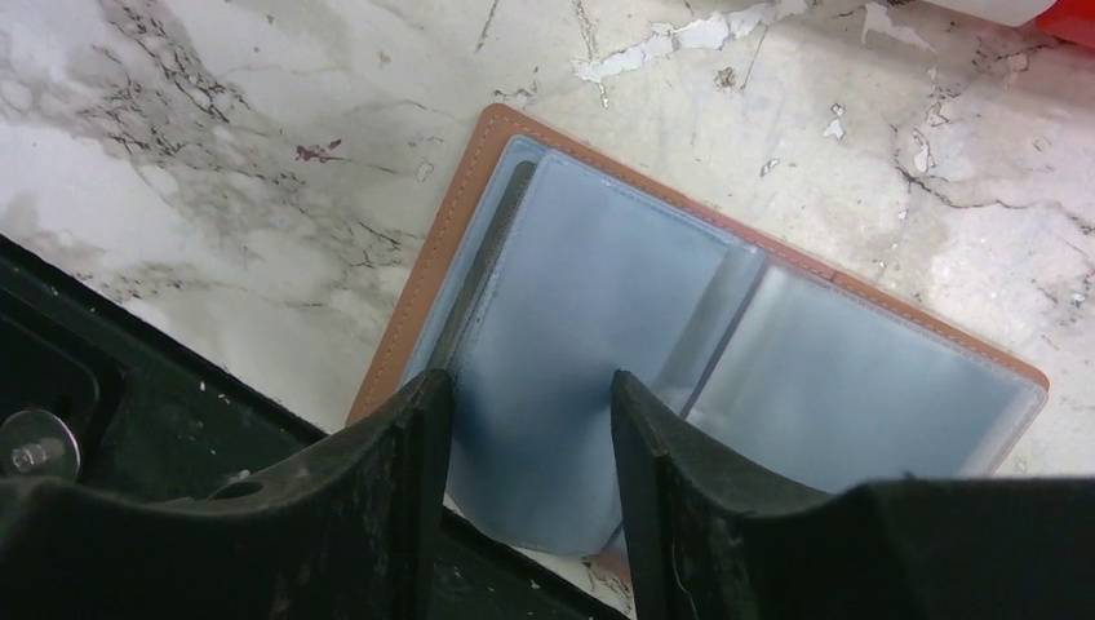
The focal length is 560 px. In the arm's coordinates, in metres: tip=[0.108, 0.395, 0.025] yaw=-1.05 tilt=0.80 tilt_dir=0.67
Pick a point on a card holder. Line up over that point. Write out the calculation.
Card holder: pixel (590, 278)
Where the gripper would land: (531, 383)
Offset right in the picture ≈ 0.016 m
Offset up in the picture ≈ 0.028 m
Picture right, in the arm's axes = (cos(yaw), sin(yaw)) = (cos(-1.05), sin(-1.05)) = (0.498, -0.867)
Picture up, in the arm's axes = (-sin(yaw), cos(yaw)) = (0.867, 0.498)
Move = offset right × picture right + offset up × picture up = 0.016 × (0.498, -0.867) + 0.028 × (0.867, 0.498) = (0.032, 0.000) m
Target = tip + move = (0.108, 0.395) + (0.032, 0.000) = (0.140, 0.395) m
Length of the move = √(0.032² + 0.000²) = 0.032 m
Lined up already (within 0.02 m)? 0.032 ≥ 0.02, so no
